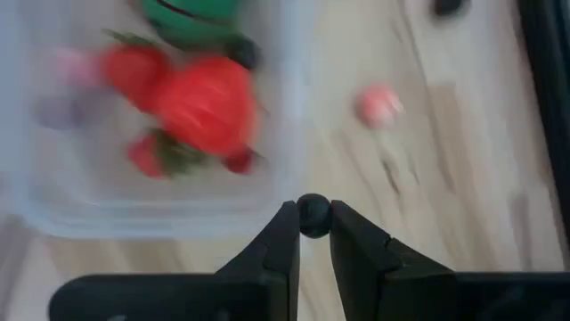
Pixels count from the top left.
the surface at (x=248, y=290) range from camera = 36 mm
z offset the surface at (x=66, y=189) from the surface at (x=377, y=292) = 136 mm
camera range to the surface at (x=294, y=93) = 214 mm
estimated depth of the surface at (x=221, y=203) = 215 mm
the surface at (x=194, y=201) range from camera = 211 mm
the surface at (x=341, y=89) range from camera = 220 mm
real distance the surface at (x=194, y=201) to the surface at (x=341, y=89) = 138 mm
